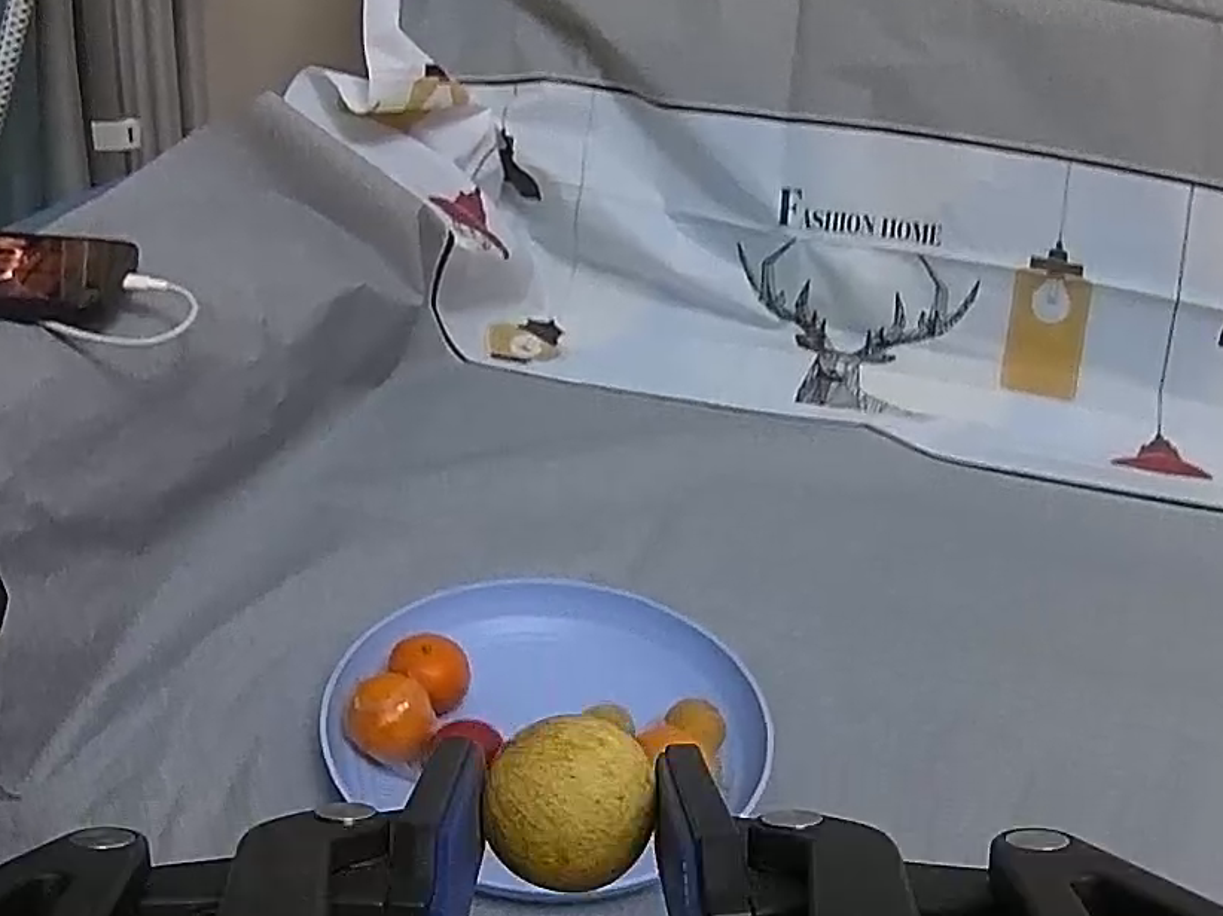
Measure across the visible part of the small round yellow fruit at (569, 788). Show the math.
True size ≈ 2.1 cm
Opposite edges: (569, 715), (569, 891)
Apparent size = 891 - 715 = 176 px
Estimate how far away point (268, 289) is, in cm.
60.4
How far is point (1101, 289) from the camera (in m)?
0.741
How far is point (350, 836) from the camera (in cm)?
9.7
